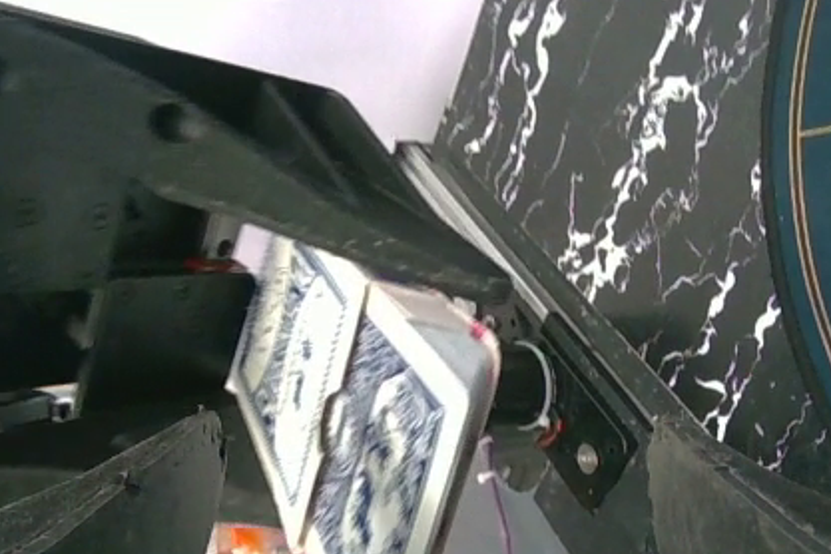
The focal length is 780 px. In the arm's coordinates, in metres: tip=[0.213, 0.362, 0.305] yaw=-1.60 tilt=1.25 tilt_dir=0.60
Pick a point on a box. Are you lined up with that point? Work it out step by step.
Box: at (379, 461)
Spot straight below the gripper: (431, 432)
Gap right in the picture ≈ -0.005 m
Gap up in the picture ≈ -0.005 m
Picture right, in the arm's axes = (cos(yaw), sin(yaw)) = (cos(-1.60), sin(-1.60)) = (-0.029, -1.000)
Picture up, in the arm's axes = (-sin(yaw), cos(yaw)) = (1.000, -0.029)
Move = gap right × picture right + gap up × picture up = -0.005 × (-0.029, -1.000) + (-0.005) × (1.000, -0.029) = (-0.005, 0.005) m
Target = tip + move = (0.213, 0.362) + (-0.005, 0.005) = (0.208, 0.367) m
Distance to move = √((-0.005)² + 0.005²) = 0.007 m
Lined up (within 0.02 m)? 0.007 < 0.02, so yes
